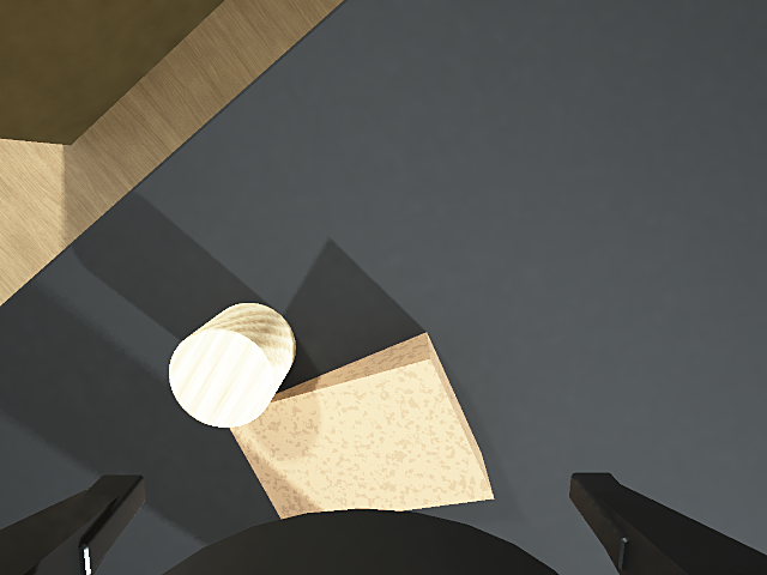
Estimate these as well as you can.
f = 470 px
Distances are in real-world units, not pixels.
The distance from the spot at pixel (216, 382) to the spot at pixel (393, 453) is 9.6 centimetres.
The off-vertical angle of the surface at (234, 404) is 90 degrees.
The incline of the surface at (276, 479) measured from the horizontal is 17 degrees.
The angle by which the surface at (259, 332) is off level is 90 degrees.
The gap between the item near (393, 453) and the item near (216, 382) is 0.7 centimetres.
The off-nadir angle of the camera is 13 degrees.
